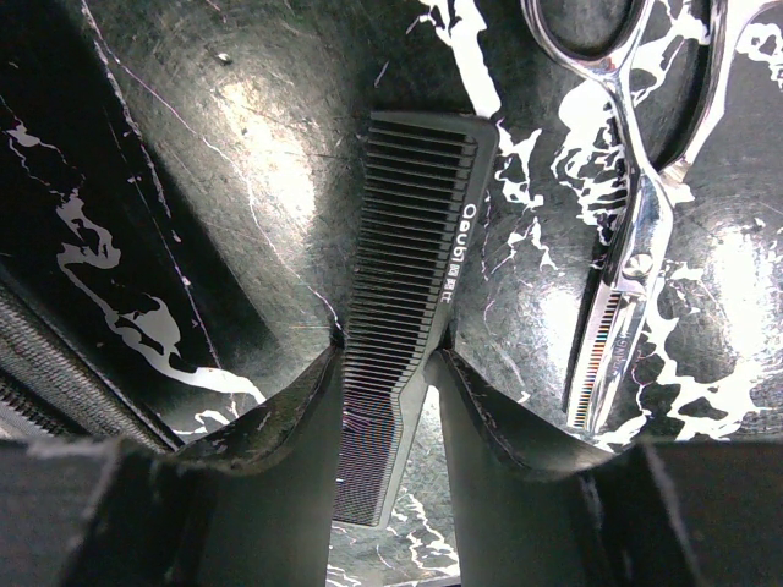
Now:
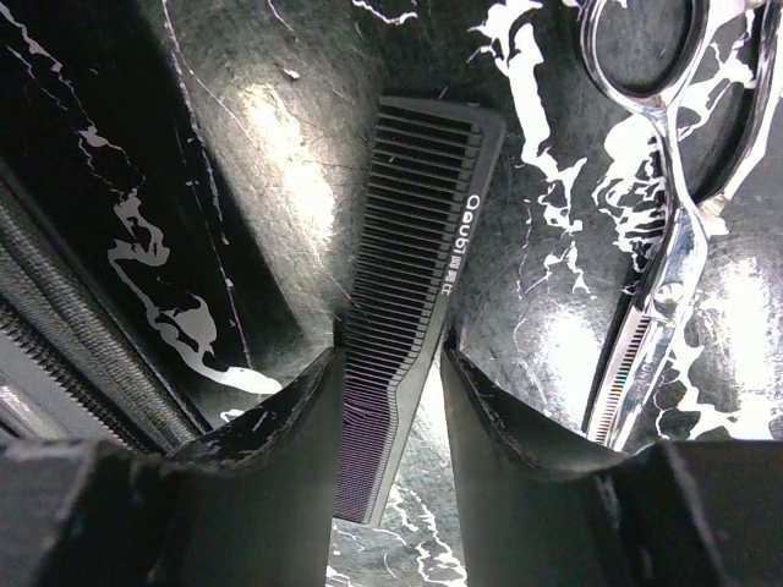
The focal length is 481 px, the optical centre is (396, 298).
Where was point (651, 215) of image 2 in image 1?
[613, 185]
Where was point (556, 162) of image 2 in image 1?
[509, 134]
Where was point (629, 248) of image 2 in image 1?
[594, 221]
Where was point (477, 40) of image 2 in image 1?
[415, 9]
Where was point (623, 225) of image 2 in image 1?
[585, 197]
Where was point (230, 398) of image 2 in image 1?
[202, 399]
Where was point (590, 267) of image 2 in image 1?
[555, 242]
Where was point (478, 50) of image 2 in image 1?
[417, 20]
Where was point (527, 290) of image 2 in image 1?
[493, 270]
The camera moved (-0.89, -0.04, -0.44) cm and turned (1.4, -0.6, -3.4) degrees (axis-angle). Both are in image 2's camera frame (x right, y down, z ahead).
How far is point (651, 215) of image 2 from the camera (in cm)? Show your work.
In image 1: (613, 185)
Lens distortion: small
Without the rotation = (613, 185) rotated by (-1.4, 0.6, 3.4) degrees = (624, 210)
Parallax in x = 624 − 651 = -27 px
Pixels from centre = 624 − 396 = 228 px
Depth = (focal length × move right − pixels from centre × move ahead) ÷ parallax = (481 × (-0.89) − 228 × (-0.44)) ÷ (-27) = (-428.09 − (-100.32)) ÷ (-27) = -327.77 ÷ (-27) = 12.1 cm
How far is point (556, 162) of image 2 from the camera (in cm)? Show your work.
In image 1: (509, 134)
Lens distortion: small
Without the rotation = (509, 134) rotated by (-1.4, 0.6, 3.4) degrees = (523, 154)
Parallax in x = 523 − 556 = -33 px
Pixels from centre = 523 − 396 = 127 px
Depth = (focal length × move right − pixels from centre × move ahead) ÷ parallax = (481 × (-0.89) − 127 × (-0.44)) ÷ (-33) = (-428.09 − (-55.88)) ÷ (-33) = -372.21 ÷ (-33) = 11.3 cm
